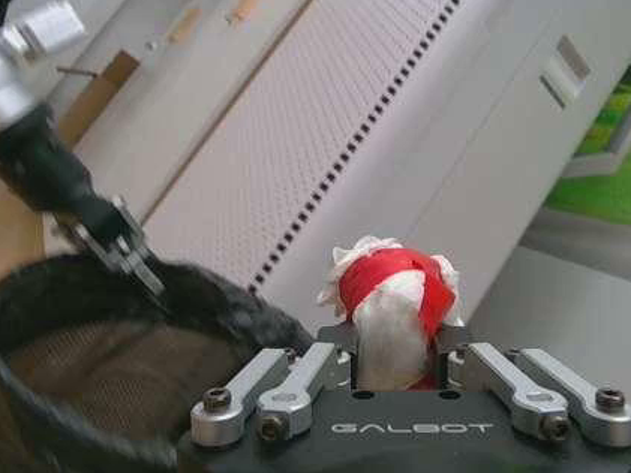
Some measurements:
distance camera to pixel column 573, row 295: 91.0 centimeters
depth diff pixel column 105, row 47 - pixel column 15, row 121: 260.3 centimeters
3D distance between pixel column 346, row 171 and pixel column 618, row 334: 48.0 centimeters
pixel column 346, row 171 z distance from camera: 66.3 centimeters
closer: pixel column 228, row 358 or pixel column 618, row 334: pixel column 228, row 358
pixel column 628, row 184 z distance from camera: 93.8 centimeters
